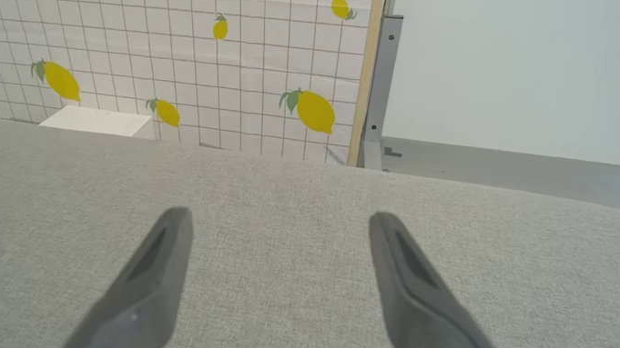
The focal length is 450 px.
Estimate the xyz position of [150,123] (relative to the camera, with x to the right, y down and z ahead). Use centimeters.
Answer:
(-36.9, -11.8, 101.4)

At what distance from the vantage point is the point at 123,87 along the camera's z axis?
38.93 inches

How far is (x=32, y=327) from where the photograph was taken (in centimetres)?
25.2

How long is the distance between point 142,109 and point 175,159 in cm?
63.5

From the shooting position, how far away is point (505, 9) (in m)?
0.972

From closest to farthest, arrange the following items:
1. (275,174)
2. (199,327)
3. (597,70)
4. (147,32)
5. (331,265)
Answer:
1. (199,327)
2. (331,265)
3. (275,174)
4. (147,32)
5. (597,70)

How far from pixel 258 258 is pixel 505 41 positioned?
0.887 metres

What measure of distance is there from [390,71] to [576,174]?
52.9cm

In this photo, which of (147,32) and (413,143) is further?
(413,143)

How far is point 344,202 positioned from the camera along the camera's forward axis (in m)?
0.406

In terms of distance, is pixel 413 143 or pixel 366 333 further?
pixel 413 143

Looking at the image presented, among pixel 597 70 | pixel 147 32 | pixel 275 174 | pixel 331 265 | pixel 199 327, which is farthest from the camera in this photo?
pixel 597 70

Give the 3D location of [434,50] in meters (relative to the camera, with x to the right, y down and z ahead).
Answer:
(0.272, -0.273, 1.031)

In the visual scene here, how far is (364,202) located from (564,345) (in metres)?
0.181

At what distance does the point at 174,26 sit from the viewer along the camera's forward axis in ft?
2.968

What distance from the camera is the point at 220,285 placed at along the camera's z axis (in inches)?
11.68

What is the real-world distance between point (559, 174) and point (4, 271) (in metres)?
1.189

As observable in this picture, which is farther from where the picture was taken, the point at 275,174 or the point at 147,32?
the point at 147,32

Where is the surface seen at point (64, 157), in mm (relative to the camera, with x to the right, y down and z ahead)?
(-243, -16, 423)

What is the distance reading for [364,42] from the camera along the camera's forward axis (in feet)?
2.872

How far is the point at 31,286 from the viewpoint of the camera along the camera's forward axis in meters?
0.276

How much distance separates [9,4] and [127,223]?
0.871 metres

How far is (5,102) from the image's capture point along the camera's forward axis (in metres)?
1.054
